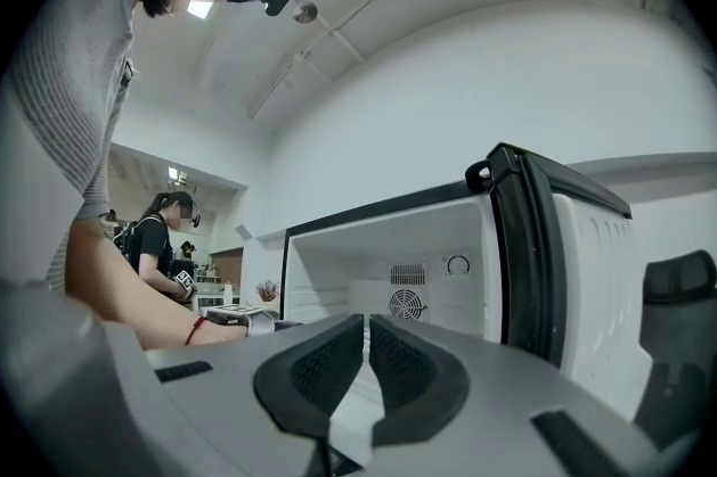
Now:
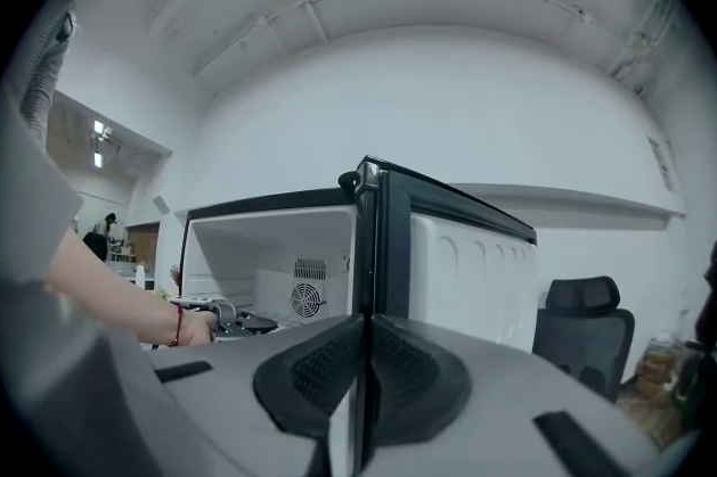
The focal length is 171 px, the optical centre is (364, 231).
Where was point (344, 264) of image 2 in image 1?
[445, 266]
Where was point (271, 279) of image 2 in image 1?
[367, 288]
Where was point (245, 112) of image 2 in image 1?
[307, 140]
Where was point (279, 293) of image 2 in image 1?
[376, 301]
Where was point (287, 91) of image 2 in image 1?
[342, 113]
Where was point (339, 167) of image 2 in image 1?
[411, 173]
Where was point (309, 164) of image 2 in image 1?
[380, 175]
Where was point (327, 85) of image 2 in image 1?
[378, 98]
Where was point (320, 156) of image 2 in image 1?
[390, 166]
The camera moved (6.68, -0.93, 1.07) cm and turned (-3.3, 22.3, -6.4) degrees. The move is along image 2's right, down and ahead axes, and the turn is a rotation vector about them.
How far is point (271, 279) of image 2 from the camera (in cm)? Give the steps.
Same point in image 1: (367, 288)
Lens distortion: too large to triangulate
Estimated depth ≈ 43.3 cm
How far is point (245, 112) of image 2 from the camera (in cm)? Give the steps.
Same point in image 1: (307, 140)
Lens distortion: too large to triangulate
Estimated depth ≈ 116.5 cm
